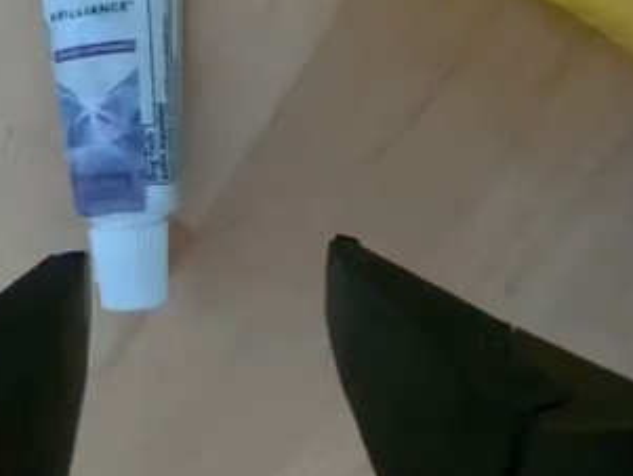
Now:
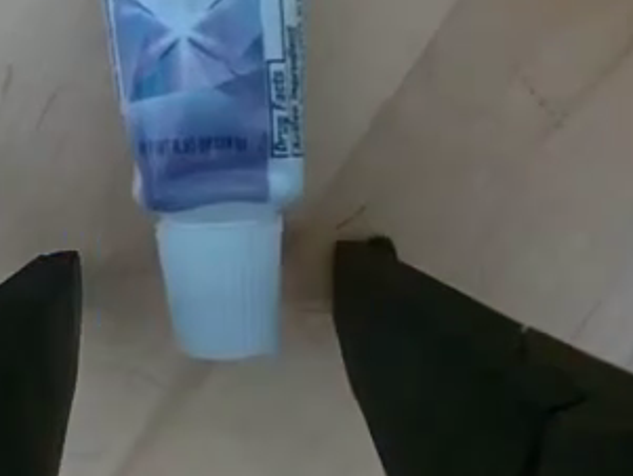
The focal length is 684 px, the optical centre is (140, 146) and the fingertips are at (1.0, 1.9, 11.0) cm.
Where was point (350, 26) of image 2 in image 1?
[225, 95]
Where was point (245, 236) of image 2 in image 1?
[140, 233]
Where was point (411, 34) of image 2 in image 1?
[265, 99]
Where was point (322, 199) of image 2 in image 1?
[212, 208]
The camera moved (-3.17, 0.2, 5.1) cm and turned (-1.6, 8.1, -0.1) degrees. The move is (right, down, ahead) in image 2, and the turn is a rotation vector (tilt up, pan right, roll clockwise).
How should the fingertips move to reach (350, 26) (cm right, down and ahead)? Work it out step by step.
Same point in image 1: (225, 95)
Lens distortion: small
Without the rotation = (225, 95) rotated by (1.6, -8.1, 0.1) degrees = (128, 76)
Disparity in x = 128 - 350 = -222 px
Pixels from centre = 128 - 140 = -12 px
Depth = (focal length · move right - pixels from centre · move ahead) / disparity = (684 · (-3.17) - (-12) · 5.1) / (-222) = (-2168.28 - (-61.2)) / (-222) = -2107.08 / (-222) = 9.5 cm
Right of the camera = (x - centre x) · depth / focal length = (350 - 140) · 9.5 / 684 = 2.9 cm
Down from the camera = (y - centre y) · depth / focal length = (26 - 146) · 9.5 / 684 = -1.7 cm
Offset = (right, down, depth) - fingertips = (2.9, -1.7, 9.5) - (1.0, 1.9, 11.0) = (1.9, -3.6, -1.5) cm
Between the fingers? no
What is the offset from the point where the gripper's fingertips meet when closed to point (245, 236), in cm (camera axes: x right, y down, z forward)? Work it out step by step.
Same point in image 1: (140, 233)
Lens distortion: small
Without the rotation = (140, 233) rotated by (1.6, -8.1, 0.1) degrees = (43, 214)
Disparity in x = 43 - 245 = -202 px
Pixels from centre = 43 - 140 = -97 px
Depth = (focal length · move right - pixels from centre · move ahead) / disparity = (684 · (-3.17) - (-97) · 5.1) / (-202) = (-2168.28 - (-494.7)) / (-202) = -1673.58 / (-202) = 8.3 cm
Right of the camera = (x - centre x) · depth / focal length = (245 - 140) · 8.3 / 684 = 1.3 cm
Down from the camera = (y - centre y) · depth / focal length = (236 - 146) · 8.3 / 684 = 1.1 cm
Offset = (right, down, depth) - fingertips = (1.3, 1.1, 8.3) - (1.0, 1.9, 11.0) = (0.3, -0.8, -2.7) cm
Between the fingers? maybe
